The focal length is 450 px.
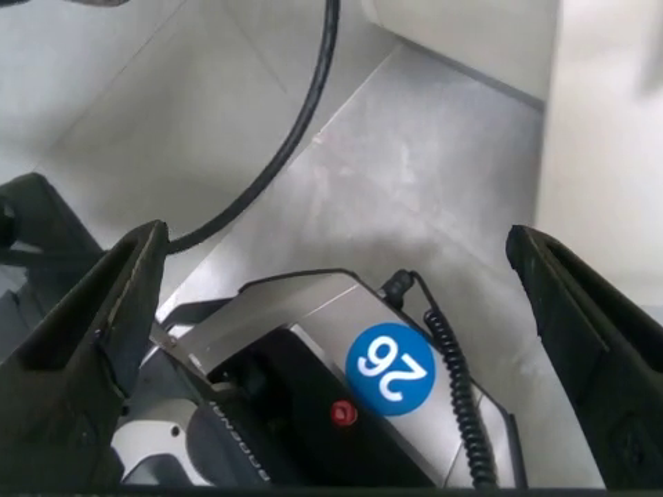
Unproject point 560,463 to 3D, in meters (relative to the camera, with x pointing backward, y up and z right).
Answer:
(-0.606, -0.282, 0.299)

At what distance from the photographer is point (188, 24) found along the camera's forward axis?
1.971 ft

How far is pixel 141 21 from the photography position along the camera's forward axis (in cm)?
55.9

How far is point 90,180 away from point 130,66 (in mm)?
181

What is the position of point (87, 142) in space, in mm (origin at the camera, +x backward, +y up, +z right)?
(-620, 150, -344)

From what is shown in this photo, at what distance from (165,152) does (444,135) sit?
1.556ft

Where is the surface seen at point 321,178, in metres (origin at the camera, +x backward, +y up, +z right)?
(-0.874, 0.135, -0.021)

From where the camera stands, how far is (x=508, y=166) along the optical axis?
2.443 feet

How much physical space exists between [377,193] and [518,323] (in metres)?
0.316

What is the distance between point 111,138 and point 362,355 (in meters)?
0.468

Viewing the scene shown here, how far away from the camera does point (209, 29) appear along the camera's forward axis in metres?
0.626

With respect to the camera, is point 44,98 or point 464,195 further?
point 464,195

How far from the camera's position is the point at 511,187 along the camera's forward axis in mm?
735

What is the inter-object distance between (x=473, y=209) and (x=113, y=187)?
573mm

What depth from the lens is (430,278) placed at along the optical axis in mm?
741

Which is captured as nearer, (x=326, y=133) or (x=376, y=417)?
(x=376, y=417)

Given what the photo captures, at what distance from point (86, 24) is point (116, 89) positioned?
0.091 metres

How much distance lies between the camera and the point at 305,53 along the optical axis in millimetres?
764

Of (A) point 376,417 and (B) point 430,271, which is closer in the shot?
(A) point 376,417

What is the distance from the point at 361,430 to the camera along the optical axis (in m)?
0.496

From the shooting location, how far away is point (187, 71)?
0.643 metres
